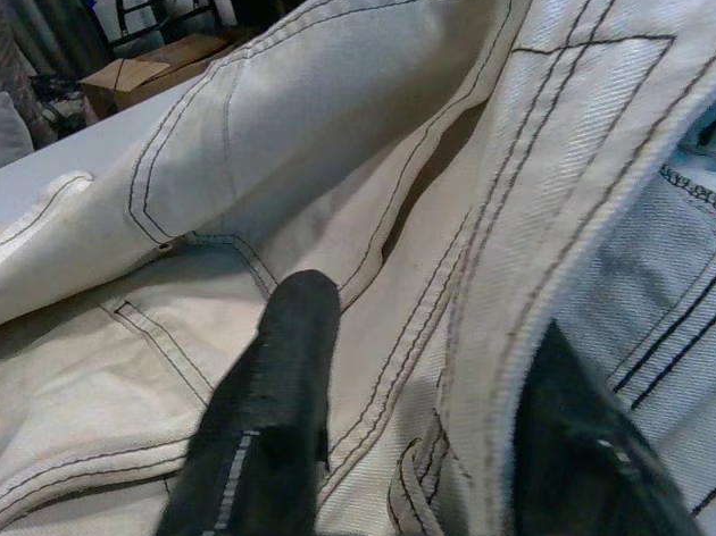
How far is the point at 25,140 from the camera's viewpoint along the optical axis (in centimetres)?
91.2

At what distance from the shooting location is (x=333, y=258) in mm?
184

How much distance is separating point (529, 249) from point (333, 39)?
102 mm

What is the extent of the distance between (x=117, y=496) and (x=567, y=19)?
17.9 cm

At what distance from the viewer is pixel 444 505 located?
7.9cm

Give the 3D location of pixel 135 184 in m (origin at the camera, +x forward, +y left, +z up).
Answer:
(0.182, 0.088, 0.033)

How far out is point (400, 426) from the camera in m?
0.119

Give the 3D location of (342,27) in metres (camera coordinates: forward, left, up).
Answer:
(0.134, 0.005, 0.070)

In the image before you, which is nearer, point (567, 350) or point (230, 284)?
point (567, 350)

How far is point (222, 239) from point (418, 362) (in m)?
0.143

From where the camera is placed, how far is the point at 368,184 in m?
0.173

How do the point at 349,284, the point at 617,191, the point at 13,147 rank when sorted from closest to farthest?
the point at 617,191, the point at 349,284, the point at 13,147

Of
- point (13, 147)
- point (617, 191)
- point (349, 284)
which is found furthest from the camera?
point (13, 147)

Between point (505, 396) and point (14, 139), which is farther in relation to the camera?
point (14, 139)

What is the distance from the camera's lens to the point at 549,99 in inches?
2.91

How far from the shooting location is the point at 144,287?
231 millimetres

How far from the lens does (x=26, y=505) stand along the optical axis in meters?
0.150

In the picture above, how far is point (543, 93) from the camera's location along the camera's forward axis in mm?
75

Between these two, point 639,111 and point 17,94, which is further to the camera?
point 17,94

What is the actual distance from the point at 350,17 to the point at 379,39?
0.010 m

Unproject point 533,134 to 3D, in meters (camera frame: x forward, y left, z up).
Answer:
(0.073, -0.028, 0.021)

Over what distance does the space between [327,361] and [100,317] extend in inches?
7.66
